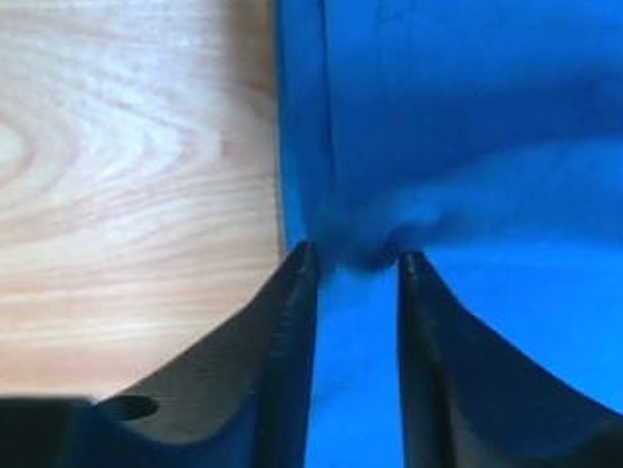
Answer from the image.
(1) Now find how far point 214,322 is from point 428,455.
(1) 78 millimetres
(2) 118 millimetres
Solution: 2
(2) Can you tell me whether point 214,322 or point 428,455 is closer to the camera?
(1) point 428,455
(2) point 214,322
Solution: 1
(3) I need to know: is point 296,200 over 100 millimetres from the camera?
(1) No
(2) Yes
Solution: 2
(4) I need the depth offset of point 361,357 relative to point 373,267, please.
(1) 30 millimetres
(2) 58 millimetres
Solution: 1
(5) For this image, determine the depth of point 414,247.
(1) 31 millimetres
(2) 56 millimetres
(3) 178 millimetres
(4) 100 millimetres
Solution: 3
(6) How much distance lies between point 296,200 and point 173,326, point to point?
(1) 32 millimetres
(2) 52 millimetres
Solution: 2
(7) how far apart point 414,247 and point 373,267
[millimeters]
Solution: 11 millimetres
